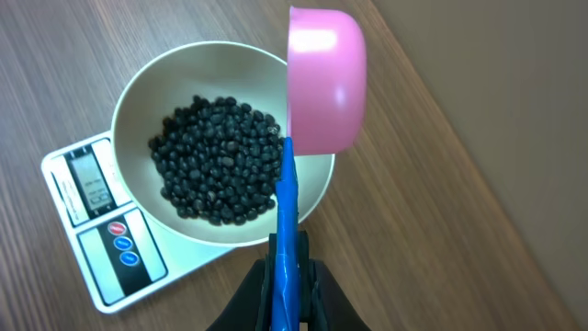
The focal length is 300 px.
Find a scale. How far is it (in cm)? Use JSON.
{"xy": [133, 256], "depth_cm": 25.8}
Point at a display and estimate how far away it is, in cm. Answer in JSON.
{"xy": [93, 183], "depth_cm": 26.8}
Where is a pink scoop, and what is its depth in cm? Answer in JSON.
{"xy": [322, 133], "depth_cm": 13.9}
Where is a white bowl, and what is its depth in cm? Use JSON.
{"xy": [211, 69], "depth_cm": 26.9}
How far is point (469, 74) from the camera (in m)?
0.39
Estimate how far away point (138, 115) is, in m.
0.24
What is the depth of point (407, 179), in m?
0.38
